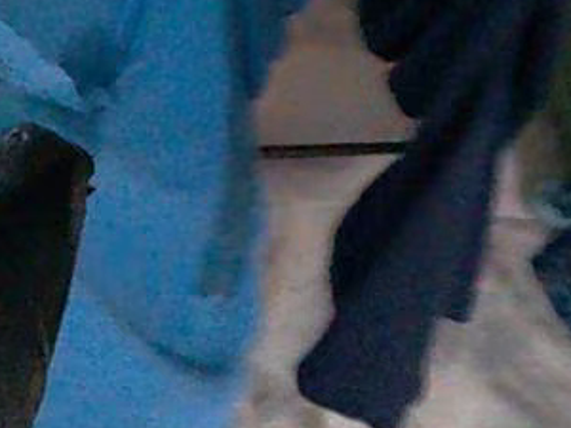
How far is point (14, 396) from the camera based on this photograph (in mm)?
79

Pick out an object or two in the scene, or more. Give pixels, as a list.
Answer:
- blue shirt (58, 10)

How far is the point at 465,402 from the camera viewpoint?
2.865 ft

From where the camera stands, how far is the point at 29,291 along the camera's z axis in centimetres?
8.1

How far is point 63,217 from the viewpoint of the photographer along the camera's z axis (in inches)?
3.55

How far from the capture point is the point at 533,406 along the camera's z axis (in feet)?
2.894
